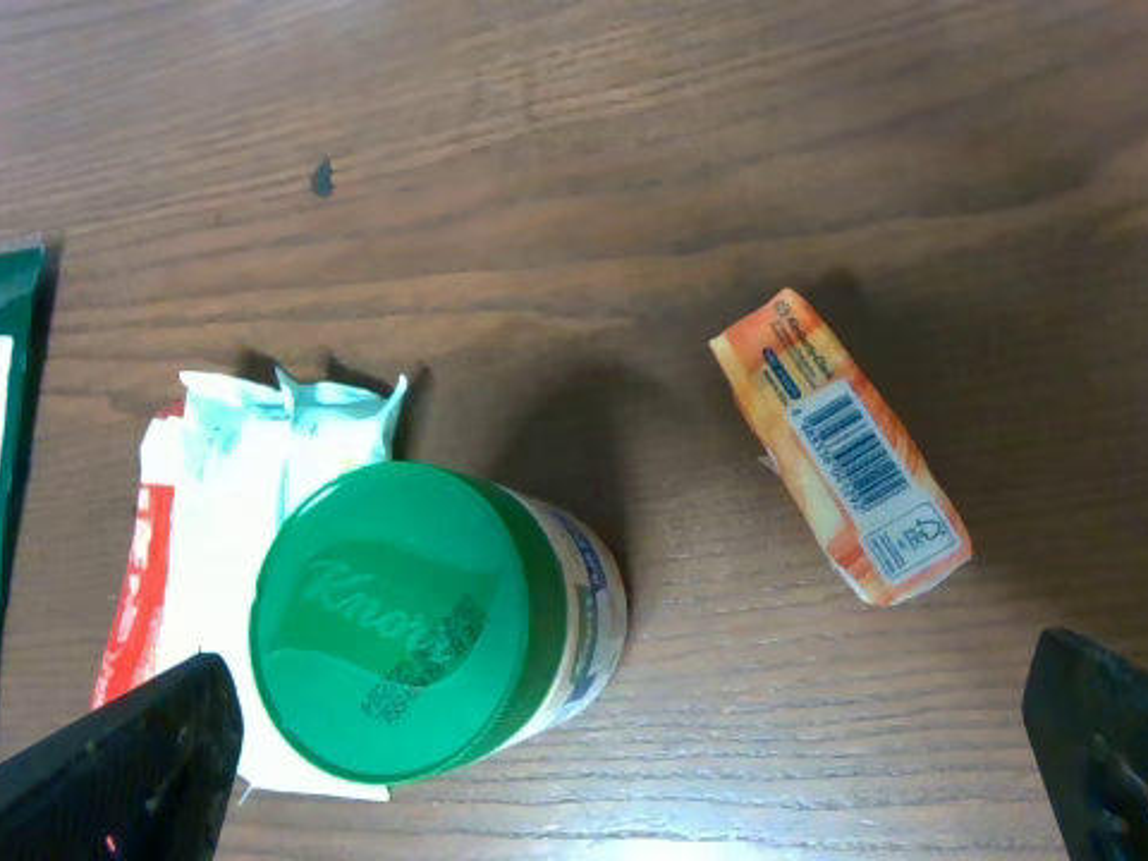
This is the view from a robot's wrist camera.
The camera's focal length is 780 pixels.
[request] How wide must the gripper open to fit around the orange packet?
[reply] about 1 inch
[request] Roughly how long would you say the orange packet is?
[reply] about 3 inches
